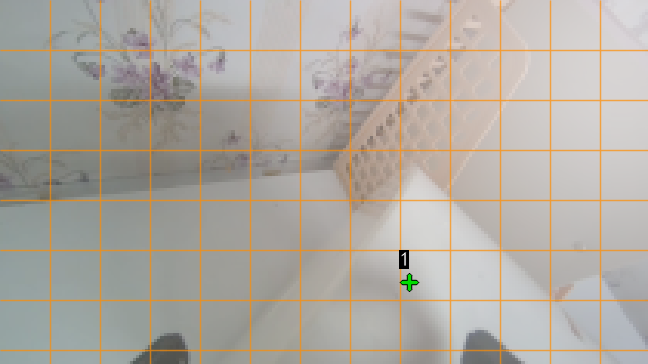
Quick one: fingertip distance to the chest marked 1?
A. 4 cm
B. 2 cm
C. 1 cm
A
